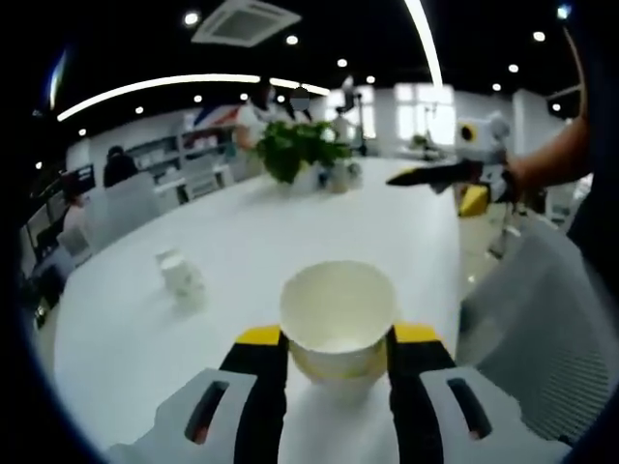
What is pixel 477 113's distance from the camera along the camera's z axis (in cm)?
337.7

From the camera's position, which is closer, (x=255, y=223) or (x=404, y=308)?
(x=404, y=308)

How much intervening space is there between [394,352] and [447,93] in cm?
584.2

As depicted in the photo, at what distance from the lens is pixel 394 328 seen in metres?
0.092

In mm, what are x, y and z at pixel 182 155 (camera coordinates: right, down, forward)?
(-3535, -1972, 3699)

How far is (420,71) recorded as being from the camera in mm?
3379

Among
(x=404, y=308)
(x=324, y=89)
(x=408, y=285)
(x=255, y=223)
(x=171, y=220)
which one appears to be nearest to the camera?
(x=404, y=308)

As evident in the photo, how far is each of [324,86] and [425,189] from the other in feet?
19.631

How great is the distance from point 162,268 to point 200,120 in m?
5.667

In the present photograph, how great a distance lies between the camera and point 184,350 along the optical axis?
7.51 inches

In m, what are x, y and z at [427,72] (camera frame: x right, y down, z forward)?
(2.348, -3.998, 3.388)

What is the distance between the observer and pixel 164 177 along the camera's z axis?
3.471m

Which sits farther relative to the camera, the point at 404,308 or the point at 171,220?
the point at 171,220

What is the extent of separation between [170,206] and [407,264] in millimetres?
2848

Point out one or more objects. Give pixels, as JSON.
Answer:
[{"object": "stacked paper cups", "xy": [338, 319]}]

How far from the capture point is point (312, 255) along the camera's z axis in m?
0.389

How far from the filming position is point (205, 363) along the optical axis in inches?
7.06

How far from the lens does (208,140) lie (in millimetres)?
4181
